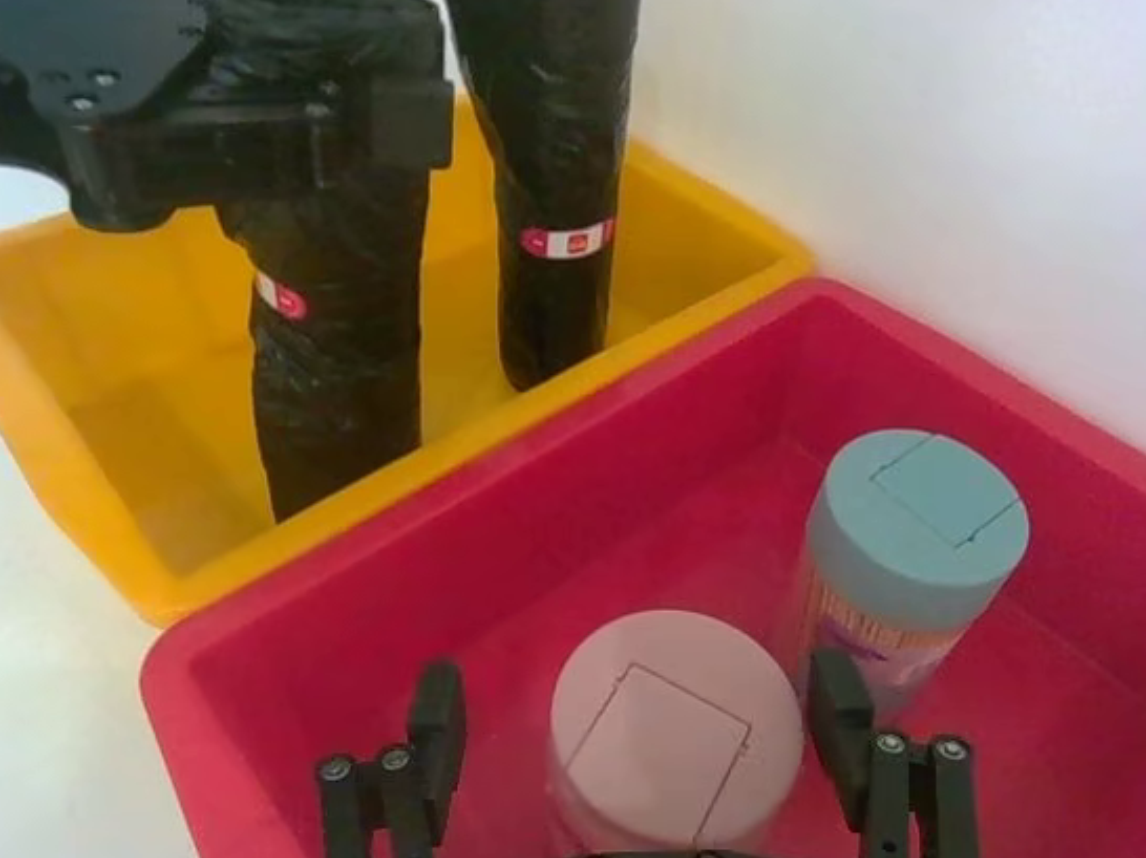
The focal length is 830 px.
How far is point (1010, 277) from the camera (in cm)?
24.8
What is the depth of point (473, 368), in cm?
33.5
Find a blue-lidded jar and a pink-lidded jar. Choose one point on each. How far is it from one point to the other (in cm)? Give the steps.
Blue-lidded jar: pixel (914, 529), depth ~ 19.1 cm
Pink-lidded jar: pixel (674, 718), depth ~ 15.7 cm
Offset in the image plane ~ 6.8 cm
Depth offset = 19.1 - 15.7 = 3.4 cm
Distance = sqrt(offset in the image plane**2 + depth offset**2) = sqrt(6.8**2 + 3.4**2) = 7.6 cm
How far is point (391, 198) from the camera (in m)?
0.196
